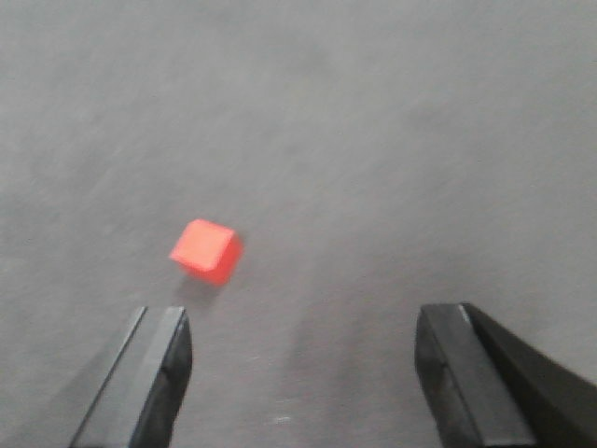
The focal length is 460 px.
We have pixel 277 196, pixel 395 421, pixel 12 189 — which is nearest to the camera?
pixel 395 421

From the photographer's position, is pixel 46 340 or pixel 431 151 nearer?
pixel 46 340

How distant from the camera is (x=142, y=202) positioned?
41.9 cm

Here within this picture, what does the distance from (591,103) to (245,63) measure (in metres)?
0.335

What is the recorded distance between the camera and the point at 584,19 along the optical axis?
0.472 m

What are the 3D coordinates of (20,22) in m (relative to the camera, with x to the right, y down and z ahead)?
(-0.349, -0.233, 0.580)

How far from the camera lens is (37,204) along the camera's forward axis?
1.407ft

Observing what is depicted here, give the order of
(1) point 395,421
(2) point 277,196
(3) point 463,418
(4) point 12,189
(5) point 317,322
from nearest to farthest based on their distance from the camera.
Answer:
(3) point 463,418, (1) point 395,421, (5) point 317,322, (2) point 277,196, (4) point 12,189

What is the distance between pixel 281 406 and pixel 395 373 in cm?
8.3

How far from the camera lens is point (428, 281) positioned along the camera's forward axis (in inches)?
13.90

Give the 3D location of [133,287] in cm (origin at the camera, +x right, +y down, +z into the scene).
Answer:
(-13.4, 6.4, 37.7)

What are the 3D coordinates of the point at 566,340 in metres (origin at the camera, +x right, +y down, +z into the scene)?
(0.185, 0.091, 0.320)

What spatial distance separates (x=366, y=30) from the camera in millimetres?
501

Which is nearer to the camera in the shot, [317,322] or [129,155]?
[317,322]

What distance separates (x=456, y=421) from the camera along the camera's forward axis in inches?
3.51

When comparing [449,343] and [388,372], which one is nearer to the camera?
[449,343]

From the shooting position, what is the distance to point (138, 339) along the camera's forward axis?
0.103 m

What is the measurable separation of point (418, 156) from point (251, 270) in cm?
17.9

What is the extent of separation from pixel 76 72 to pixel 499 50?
452 mm

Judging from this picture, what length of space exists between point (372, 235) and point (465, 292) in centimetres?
8.3

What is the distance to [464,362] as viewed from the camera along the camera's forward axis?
0.095 meters

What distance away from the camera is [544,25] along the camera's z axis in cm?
47.4

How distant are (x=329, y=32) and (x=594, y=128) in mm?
274
